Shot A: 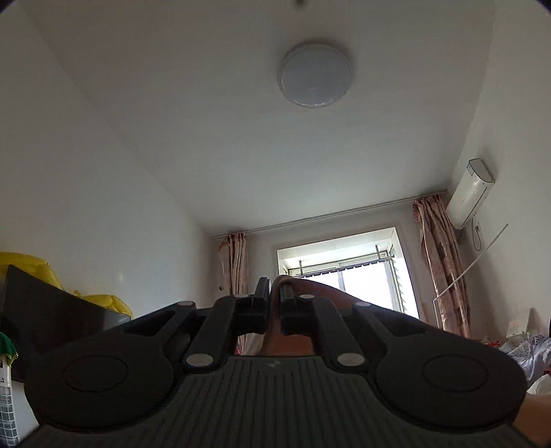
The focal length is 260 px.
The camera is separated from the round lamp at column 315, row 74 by 1.46 m.
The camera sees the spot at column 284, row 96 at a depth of 1.61 m.
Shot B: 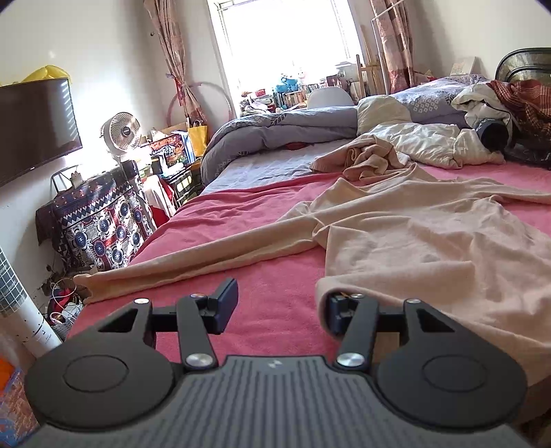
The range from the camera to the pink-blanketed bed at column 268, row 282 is 0.31 m.
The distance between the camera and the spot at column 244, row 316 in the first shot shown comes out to 0.10 m.
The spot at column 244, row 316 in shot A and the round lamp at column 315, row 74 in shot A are 1.72 m apart.
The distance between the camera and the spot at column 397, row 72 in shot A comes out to 1.45 m.
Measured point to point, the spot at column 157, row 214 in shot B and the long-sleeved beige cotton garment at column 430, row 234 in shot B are 1.75 m apart.
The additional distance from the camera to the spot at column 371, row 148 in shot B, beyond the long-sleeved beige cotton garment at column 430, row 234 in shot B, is 0.29 m.
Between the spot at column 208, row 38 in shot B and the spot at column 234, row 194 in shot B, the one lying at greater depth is the spot at column 208, row 38 in shot B.
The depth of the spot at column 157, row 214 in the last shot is 1.70 m.
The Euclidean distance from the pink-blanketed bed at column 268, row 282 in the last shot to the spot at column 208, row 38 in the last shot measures 2.75 m.
